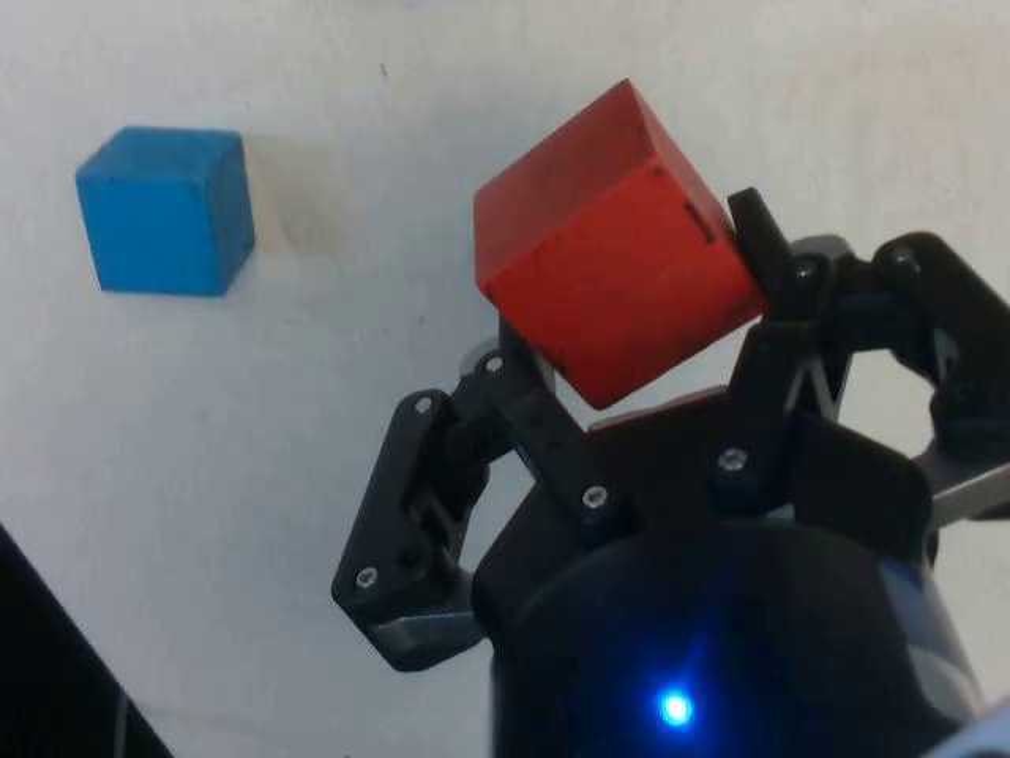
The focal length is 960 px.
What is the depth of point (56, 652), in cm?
65.2
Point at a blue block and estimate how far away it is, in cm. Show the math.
Location: (163, 193)
Endpoints: (82, 211), (250, 211)
Span in pixels = 250 - 82 = 168 px
Actual span ≈ 6.6 cm
Depth = focal length × actual span / span in pixels = 960 × 6.6 / 168 = 37.7 cm
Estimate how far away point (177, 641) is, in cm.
58.2
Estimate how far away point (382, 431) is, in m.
0.479
